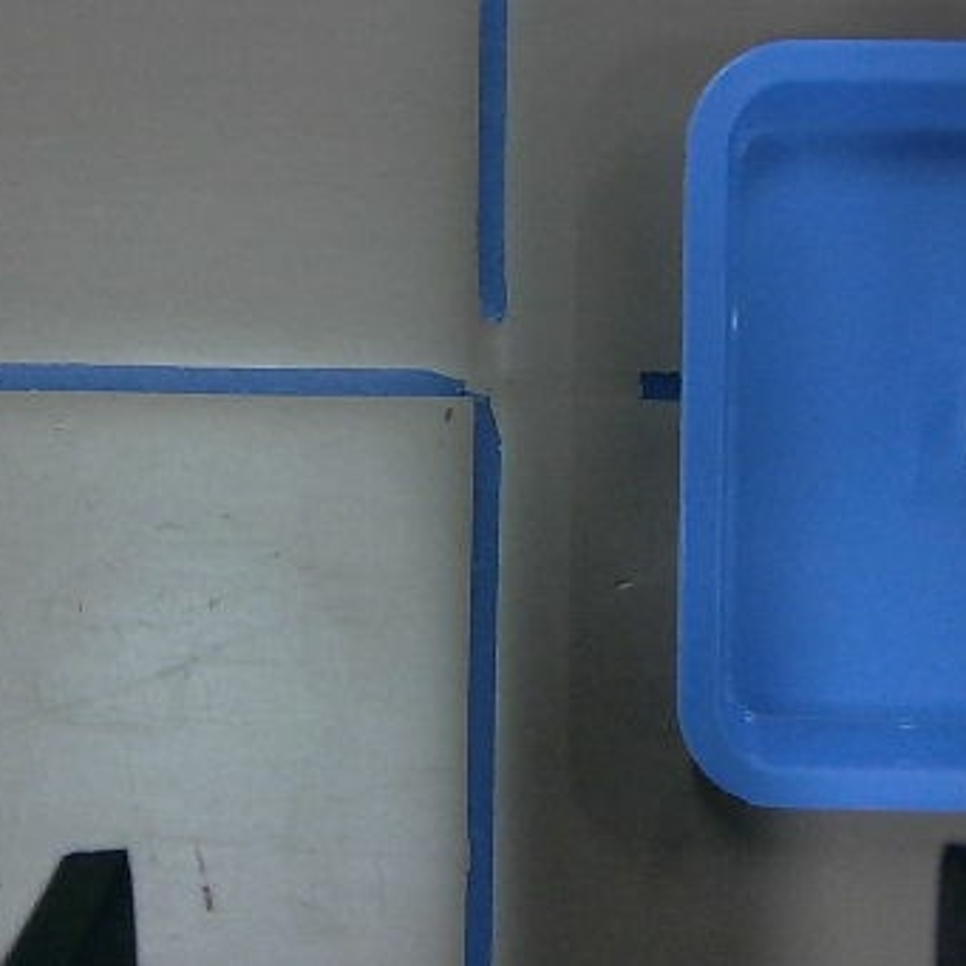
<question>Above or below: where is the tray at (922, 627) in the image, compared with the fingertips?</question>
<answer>above</answer>
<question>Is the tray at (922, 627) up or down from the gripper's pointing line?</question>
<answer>down</answer>
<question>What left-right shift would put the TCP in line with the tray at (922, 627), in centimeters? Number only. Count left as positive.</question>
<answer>-16.3</answer>
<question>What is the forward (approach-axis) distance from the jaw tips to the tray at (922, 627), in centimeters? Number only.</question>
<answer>32.0</answer>
